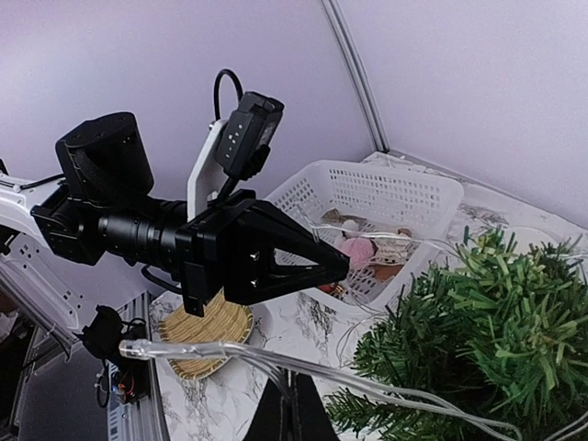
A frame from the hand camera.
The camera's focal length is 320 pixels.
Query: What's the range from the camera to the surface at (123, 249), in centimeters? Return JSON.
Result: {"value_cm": 23.8}
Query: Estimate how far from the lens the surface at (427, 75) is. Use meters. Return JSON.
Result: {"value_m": 0.535}
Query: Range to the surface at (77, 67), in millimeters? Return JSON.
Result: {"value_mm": 498}
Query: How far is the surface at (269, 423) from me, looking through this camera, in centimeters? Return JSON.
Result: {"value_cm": 6.2}
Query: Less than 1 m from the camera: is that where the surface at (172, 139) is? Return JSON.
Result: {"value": true}
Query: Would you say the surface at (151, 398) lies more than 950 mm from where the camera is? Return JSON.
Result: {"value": false}
